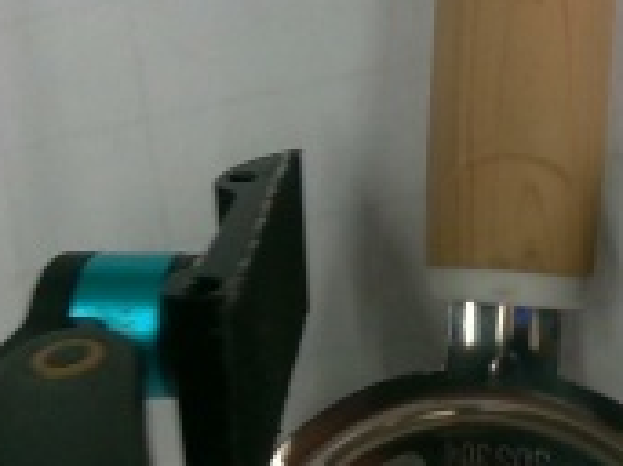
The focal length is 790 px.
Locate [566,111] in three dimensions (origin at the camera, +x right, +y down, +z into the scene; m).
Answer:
(0.030, -0.014, 0.091)

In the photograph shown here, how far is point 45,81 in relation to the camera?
0.418 feet

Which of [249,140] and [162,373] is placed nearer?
[162,373]

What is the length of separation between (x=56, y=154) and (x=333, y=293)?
4.9 cm

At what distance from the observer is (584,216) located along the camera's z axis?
0.304 ft

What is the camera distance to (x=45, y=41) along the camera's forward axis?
0.127 m

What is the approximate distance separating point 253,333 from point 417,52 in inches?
2.26

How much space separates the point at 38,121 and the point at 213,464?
7.6cm

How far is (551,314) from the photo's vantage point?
88 mm

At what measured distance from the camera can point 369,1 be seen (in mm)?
115

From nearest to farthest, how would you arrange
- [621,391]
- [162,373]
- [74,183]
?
[162,373] → [621,391] → [74,183]

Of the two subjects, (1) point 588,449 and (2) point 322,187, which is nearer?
(1) point 588,449

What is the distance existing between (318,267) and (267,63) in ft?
0.103

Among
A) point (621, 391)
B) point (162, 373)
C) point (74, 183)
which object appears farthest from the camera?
point (74, 183)

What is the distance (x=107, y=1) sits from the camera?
0.125 meters

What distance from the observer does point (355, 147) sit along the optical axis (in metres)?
0.115

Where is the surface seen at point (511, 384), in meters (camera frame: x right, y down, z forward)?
(0.021, 0.016, 0.083)

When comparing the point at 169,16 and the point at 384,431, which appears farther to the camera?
the point at 169,16

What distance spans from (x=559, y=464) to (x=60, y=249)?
80mm

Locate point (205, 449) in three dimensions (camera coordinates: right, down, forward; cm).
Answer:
(-0.9, 1.9, 7.1)

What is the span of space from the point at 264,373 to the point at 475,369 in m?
0.024

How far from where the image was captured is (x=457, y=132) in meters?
0.094

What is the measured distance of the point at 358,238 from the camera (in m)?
0.115
